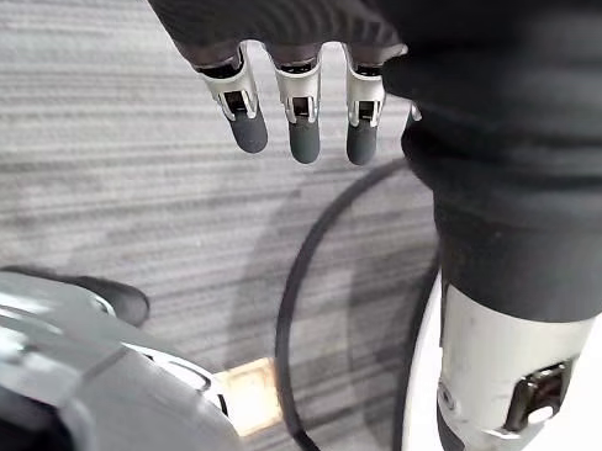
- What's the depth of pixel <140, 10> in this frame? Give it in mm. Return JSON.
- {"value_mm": 541}
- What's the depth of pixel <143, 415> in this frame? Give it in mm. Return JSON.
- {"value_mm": 211}
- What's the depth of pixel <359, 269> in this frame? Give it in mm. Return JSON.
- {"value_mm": 650}
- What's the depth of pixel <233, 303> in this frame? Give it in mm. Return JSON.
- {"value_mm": 587}
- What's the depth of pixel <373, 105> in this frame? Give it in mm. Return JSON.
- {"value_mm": 166}
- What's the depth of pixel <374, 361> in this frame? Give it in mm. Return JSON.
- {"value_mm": 657}
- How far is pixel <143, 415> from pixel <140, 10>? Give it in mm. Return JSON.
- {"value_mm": 523}
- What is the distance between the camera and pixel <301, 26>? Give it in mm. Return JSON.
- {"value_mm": 82}
